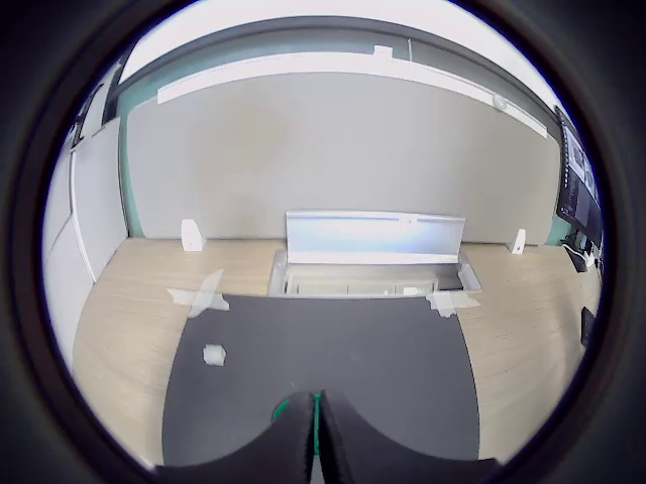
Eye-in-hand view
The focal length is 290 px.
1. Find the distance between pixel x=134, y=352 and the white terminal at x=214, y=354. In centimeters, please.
15.1 centimeters.
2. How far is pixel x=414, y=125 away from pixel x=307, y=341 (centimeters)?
34.2 centimeters.
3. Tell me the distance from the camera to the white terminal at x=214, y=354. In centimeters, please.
31.1 centimeters.
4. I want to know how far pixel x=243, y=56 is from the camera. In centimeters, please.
32.8 centimeters.
